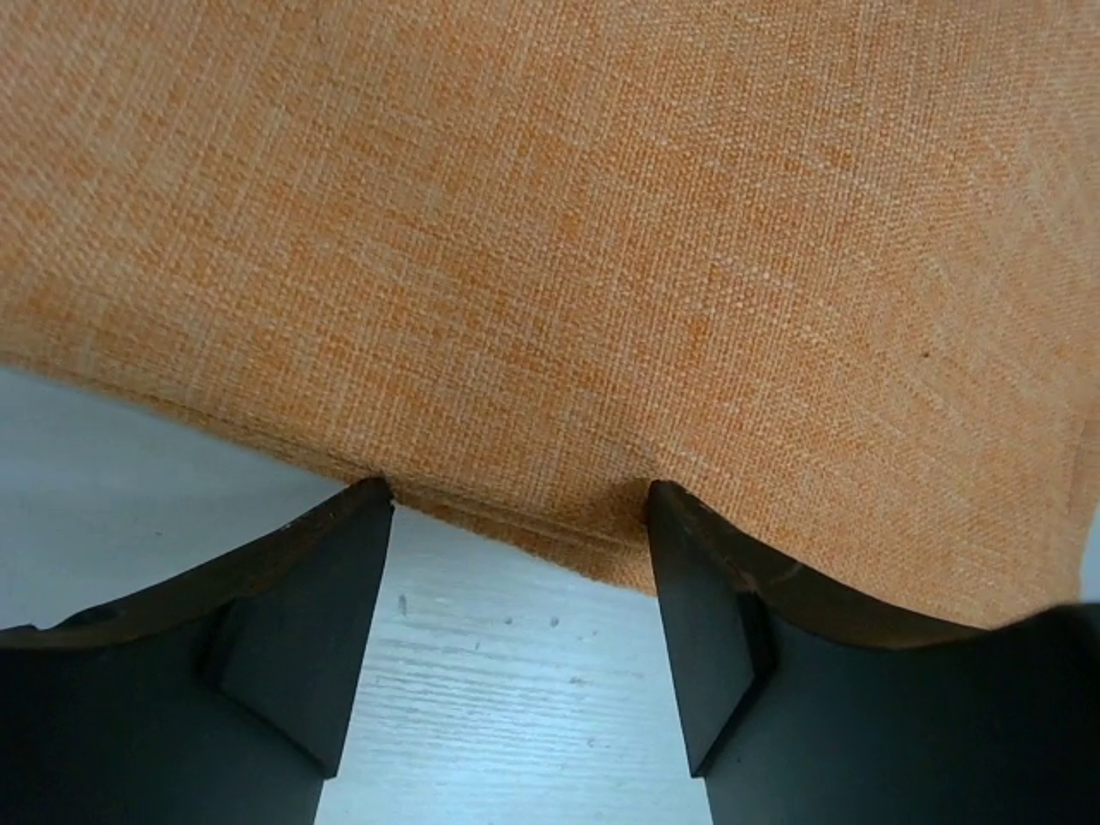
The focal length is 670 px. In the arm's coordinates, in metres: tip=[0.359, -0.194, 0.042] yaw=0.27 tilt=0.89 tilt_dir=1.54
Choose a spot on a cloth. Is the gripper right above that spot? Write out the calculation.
Cloth: pixel (521, 258)
Spot straight below the gripper: (517, 490)
Gap right in the picture ≈ 0.001 m
Gap up in the picture ≈ 0.053 m
Picture right, in the arm's axes = (cos(yaw), sin(yaw)) = (cos(0.27), sin(0.27)) = (0.964, 0.267)
Picture up, in the arm's axes = (-sin(yaw), cos(yaw)) = (-0.267, 0.964)
Move = gap right * picture right + gap up * picture up = 0.001 * (0.964, 0.267) + 0.053 * (-0.267, 0.964) = (-0.013, 0.051) m
Target = tip + move = (0.359, -0.194) + (-0.013, 0.051) = (0.346, -0.143) m
Distance to move = sqrt((-0.013)^2 + 0.051^2) = 0.053 m
Lined up (within 0.02 m)? 0.053 >= 0.02, so no
